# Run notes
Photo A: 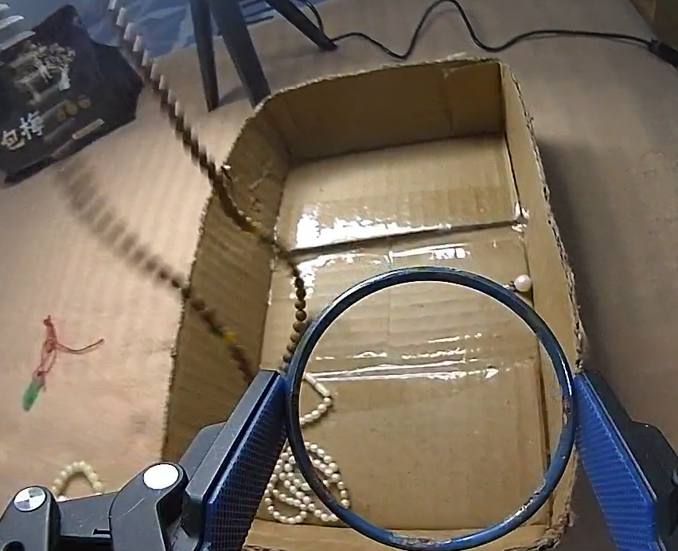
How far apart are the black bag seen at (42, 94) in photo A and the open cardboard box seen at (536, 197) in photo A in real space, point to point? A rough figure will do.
Around 526 millimeters.
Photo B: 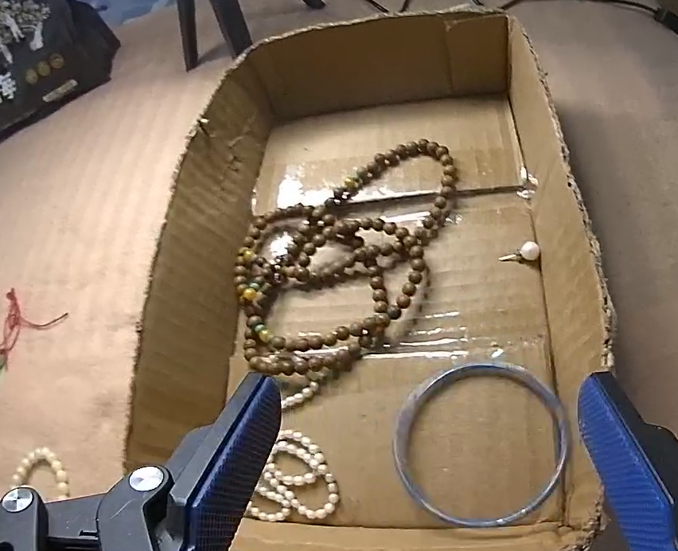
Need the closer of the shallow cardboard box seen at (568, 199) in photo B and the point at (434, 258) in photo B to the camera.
The shallow cardboard box seen at (568, 199) in photo B.
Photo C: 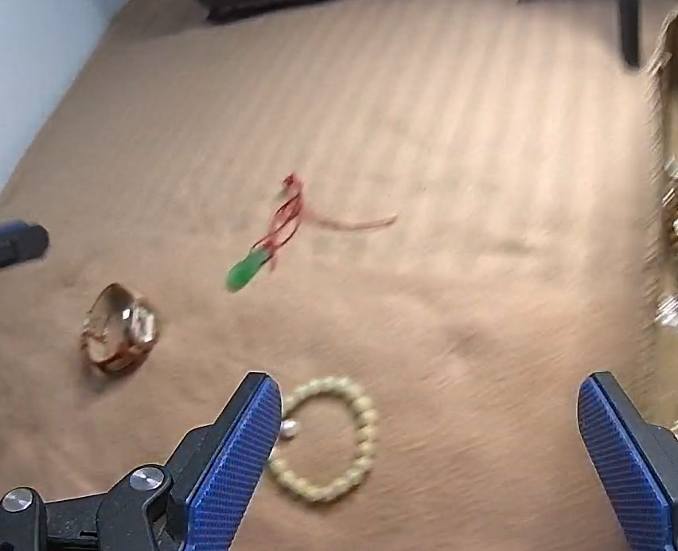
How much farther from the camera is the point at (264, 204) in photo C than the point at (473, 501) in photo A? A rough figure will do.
116 millimeters.
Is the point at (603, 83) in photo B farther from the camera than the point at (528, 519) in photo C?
Yes.
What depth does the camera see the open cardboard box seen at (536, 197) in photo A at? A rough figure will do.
Around 218 millimeters.
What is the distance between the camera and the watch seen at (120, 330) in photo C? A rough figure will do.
Around 316 millimeters.
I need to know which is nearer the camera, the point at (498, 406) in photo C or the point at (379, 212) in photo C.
The point at (498, 406) in photo C.
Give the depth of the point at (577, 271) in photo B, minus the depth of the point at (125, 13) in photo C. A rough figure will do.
-435 millimeters.
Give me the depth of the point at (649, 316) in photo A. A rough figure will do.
Around 218 millimeters.
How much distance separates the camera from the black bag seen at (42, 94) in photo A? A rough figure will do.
Around 457 millimeters.
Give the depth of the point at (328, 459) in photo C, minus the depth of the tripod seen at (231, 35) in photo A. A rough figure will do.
-110 millimeters.
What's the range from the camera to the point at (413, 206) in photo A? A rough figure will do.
Around 293 millimeters.
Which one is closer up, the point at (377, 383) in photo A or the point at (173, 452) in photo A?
The point at (173, 452) in photo A.
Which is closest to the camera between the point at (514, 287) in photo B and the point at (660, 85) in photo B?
The point at (514, 287) in photo B.
